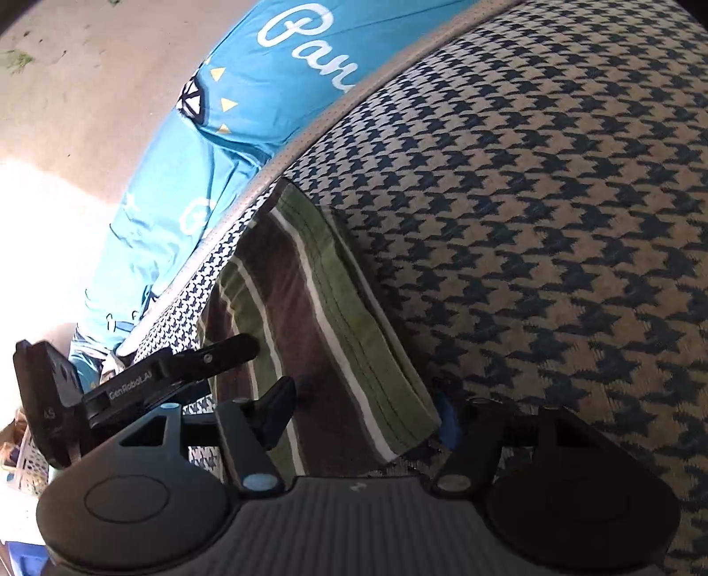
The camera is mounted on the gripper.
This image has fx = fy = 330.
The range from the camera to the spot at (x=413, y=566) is 0.037 m.
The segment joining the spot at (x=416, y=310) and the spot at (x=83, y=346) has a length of 0.885 m.
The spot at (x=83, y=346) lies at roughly 0.641 m from the camera.
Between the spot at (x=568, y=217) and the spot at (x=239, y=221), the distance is 0.366 m.
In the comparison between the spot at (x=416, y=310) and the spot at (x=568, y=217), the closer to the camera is the spot at (x=568, y=217).
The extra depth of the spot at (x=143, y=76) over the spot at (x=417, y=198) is 0.531 m.
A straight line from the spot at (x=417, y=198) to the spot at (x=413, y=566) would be 0.203 m long.
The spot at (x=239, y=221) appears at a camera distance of 0.391 m.
